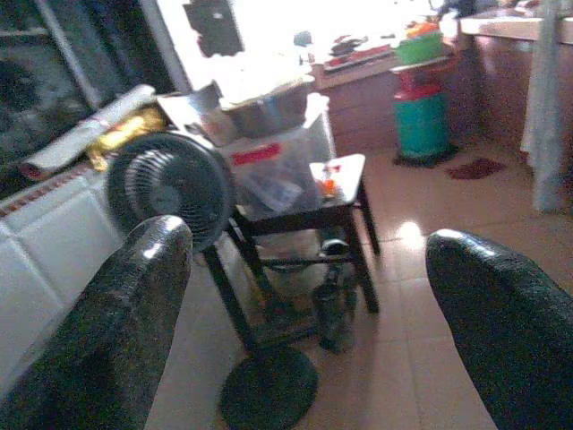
The range from the camera to the spot at pixel (x=541, y=320) is 62 mm.
The depth of the spot at pixel (x=512, y=334) is 69 mm.
Between the spot at pixel (x=200, y=98) and the spot at pixel (x=110, y=269), the one that comes first in depth is the spot at pixel (x=110, y=269).
In terms of distance to the camera, between the spot at pixel (x=558, y=64) and the spot at pixel (x=144, y=191) the larger belongs to the spot at pixel (x=558, y=64).
The camera sees the spot at pixel (x=189, y=55) at a depth of 1207 mm.
